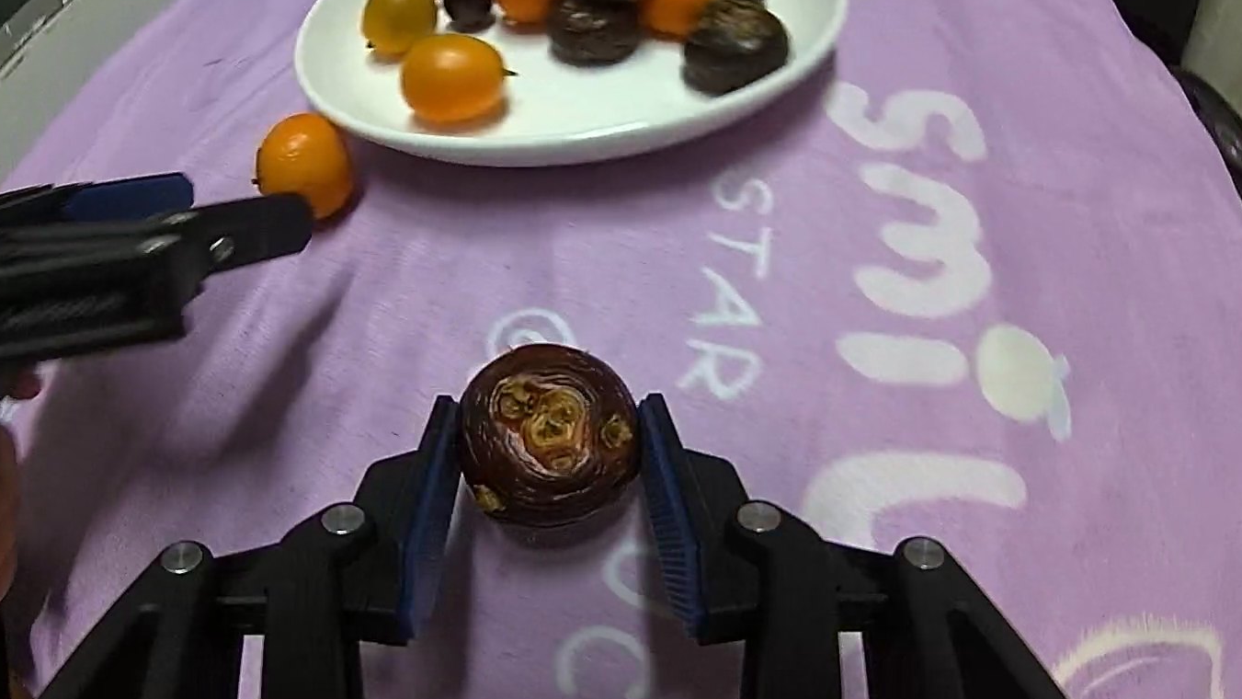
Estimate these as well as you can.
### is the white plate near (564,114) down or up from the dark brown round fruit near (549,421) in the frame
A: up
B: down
A

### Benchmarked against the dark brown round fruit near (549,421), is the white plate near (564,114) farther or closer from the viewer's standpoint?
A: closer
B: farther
B

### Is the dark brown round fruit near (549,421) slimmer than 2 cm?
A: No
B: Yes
A

